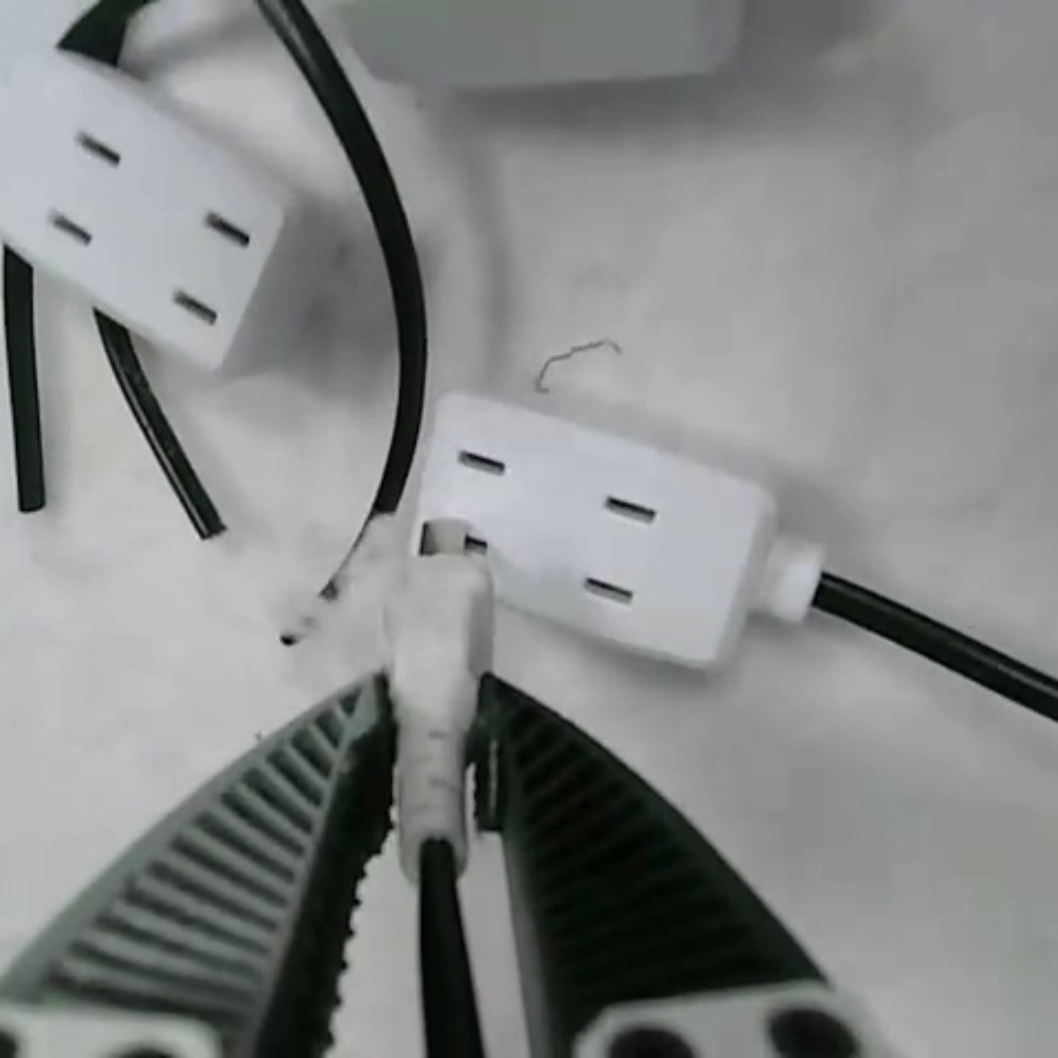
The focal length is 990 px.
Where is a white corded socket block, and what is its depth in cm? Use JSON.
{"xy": [649, 549], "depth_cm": 13.9}
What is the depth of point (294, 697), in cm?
18.2
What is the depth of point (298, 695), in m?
0.181
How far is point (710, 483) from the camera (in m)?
0.134
